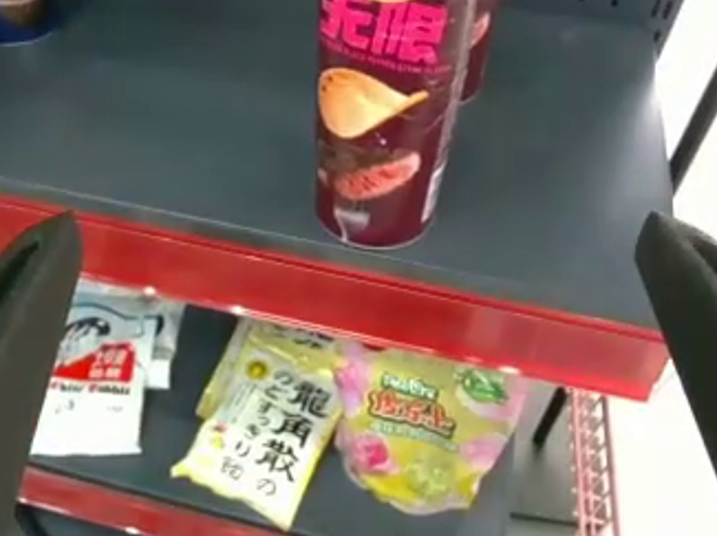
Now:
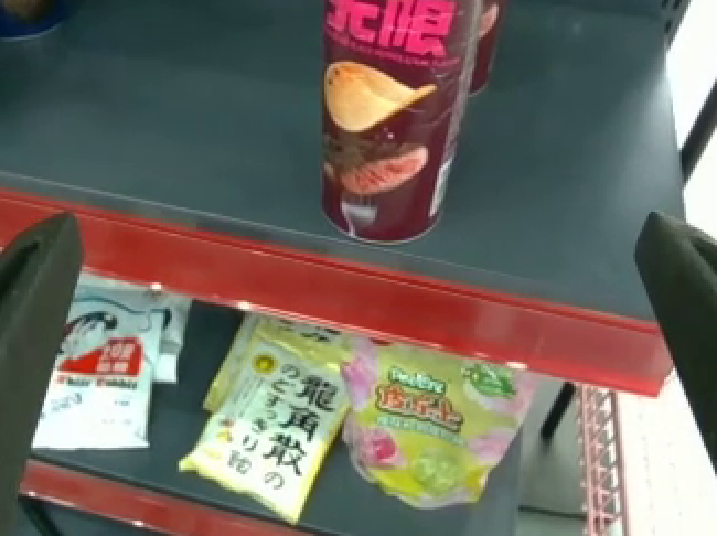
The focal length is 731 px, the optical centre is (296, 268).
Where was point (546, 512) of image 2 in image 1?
[537, 519]
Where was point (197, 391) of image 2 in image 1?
[190, 397]
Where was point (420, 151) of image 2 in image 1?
[412, 156]
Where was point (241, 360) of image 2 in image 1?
[234, 366]
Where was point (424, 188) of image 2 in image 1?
[417, 193]
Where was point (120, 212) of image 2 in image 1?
[113, 217]
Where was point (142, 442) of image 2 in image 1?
[134, 448]
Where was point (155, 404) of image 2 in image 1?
[148, 410]
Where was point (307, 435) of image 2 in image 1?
[300, 441]
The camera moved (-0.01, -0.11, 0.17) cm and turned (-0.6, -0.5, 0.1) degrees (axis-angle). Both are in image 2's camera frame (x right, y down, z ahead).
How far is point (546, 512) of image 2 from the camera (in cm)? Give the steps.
Same point in image 1: (537, 519)
Lens distortion: small
Without the rotation = (537, 519) rotated by (0.6, 0.5, -0.1) degrees = (544, 511)
Shift in x = 544 - 546 = -2 px, too small to triangulate
Estimated depth ≈ 125.4 cm
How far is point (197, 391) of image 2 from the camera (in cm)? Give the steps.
Same point in image 1: (190, 397)
Lens distortion: small
Without the rotation = (190, 397) rotated by (0.6, 0.5, -0.1) degrees = (197, 389)
Shift in y = 389 - 391 = -2 px, too small to triangulate
Estimated depth ≈ 79.9 cm
